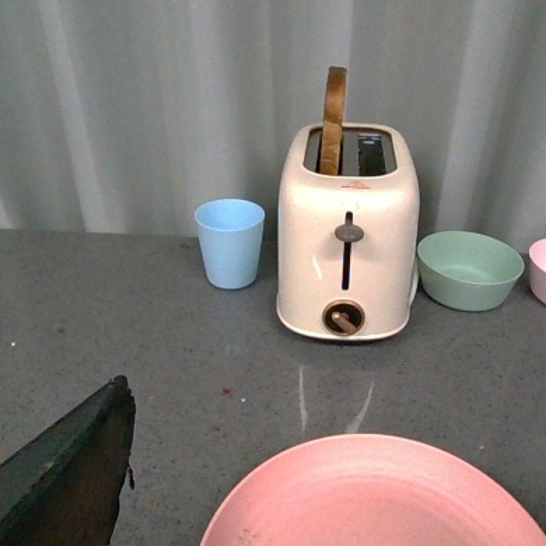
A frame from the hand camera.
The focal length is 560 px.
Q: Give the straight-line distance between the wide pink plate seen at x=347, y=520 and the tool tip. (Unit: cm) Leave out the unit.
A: 33.0
